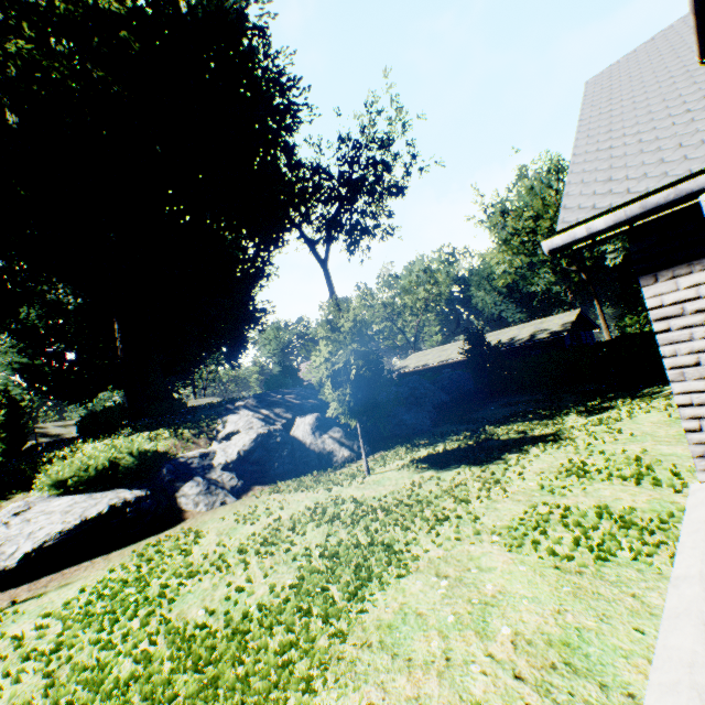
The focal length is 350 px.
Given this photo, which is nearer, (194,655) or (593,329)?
(194,655)

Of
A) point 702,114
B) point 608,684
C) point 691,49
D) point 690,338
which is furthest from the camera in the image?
point 691,49

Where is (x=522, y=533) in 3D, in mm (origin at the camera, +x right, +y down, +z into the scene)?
(2288, 2436, 4738)

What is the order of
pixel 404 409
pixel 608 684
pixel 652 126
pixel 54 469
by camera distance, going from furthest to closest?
pixel 404 409
pixel 54 469
pixel 652 126
pixel 608 684

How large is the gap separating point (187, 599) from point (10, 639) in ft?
7.93

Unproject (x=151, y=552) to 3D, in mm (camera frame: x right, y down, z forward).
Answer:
(-4061, 4039, 7121)

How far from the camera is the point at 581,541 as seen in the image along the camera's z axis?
408 cm

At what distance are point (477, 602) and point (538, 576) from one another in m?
0.78

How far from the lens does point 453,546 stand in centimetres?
482

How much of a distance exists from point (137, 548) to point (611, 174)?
10349mm

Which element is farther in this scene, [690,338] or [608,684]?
[690,338]

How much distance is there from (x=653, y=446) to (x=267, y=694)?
7.77m

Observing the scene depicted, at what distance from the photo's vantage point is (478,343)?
81.2 ft

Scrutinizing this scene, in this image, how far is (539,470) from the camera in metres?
7.21

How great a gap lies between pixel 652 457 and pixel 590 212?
532cm

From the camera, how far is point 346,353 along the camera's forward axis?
30.6ft

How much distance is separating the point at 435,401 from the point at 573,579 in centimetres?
1814

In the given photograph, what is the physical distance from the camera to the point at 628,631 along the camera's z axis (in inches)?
111

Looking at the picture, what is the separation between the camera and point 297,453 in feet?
39.4

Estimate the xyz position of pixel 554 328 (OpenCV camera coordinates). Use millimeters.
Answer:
(18888, -2213, 32938)

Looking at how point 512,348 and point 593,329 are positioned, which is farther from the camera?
point 593,329

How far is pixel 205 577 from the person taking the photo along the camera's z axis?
17.9 feet

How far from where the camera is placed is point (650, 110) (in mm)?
4422
